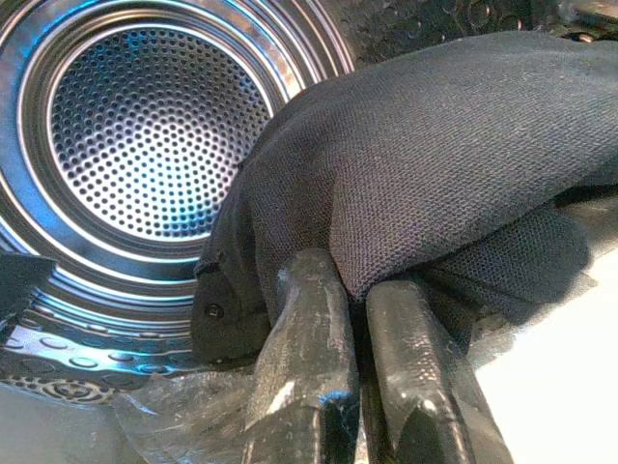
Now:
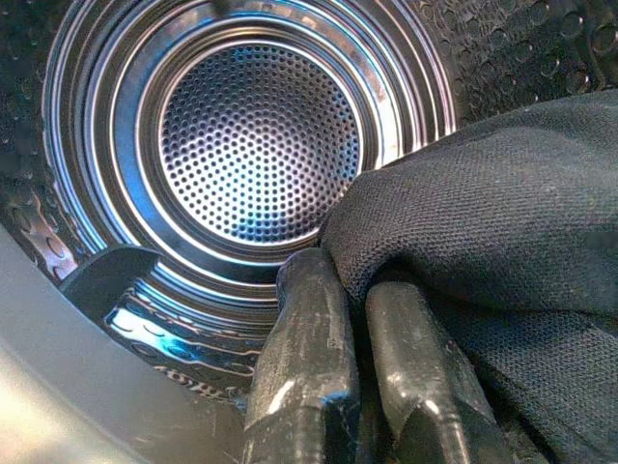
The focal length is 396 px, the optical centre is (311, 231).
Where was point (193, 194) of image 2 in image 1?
[97, 194]
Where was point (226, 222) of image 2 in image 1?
[138, 221]
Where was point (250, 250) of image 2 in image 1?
[168, 247]
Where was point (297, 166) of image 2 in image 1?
[210, 156]
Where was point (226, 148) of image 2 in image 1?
[129, 141]
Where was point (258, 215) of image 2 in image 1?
[172, 209]
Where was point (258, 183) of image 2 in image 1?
[169, 176]
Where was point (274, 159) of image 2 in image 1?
[184, 149]
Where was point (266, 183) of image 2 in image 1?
[178, 175]
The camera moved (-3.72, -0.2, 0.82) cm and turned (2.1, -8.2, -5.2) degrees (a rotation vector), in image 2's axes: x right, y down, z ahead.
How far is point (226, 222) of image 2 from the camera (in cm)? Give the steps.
In image 1: (138, 221)
Lens distortion: small
With the camera's turn undone = (138, 221) rotated by (-2.1, 8.2, 5.2) degrees = (203, 223)
Parallax in x = 203 - 226 = -23 px
Pixels from centre = 203 - 311 = -108 px
Depth = (focal length * move right - pixels from centre * move ahead) / parallax = (396 * (-3.72) - (-108) * 0.82) / (-23) = (-1473.12 - (-88.56)) / (-23) = -1384.56 / (-23) = 60.2 cm
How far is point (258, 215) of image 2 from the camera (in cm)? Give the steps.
In image 1: (172, 209)
Lens distortion: small
With the camera's turn undone = (172, 209) rotated by (-2.1, 8.2, 5.2) degrees = (235, 215)
Parallax in x = 235 - 258 = -23 px
Pixels from centre = 235 - 311 = -76 px
Depth = (focal length * move right - pixels from centre * move ahead) / parallax = (396 * (-3.72) - (-76) * 0.82) / (-23) = (-1473.12 - (-62.32)) / (-23) = -1410.8 / (-23) = 61.3 cm
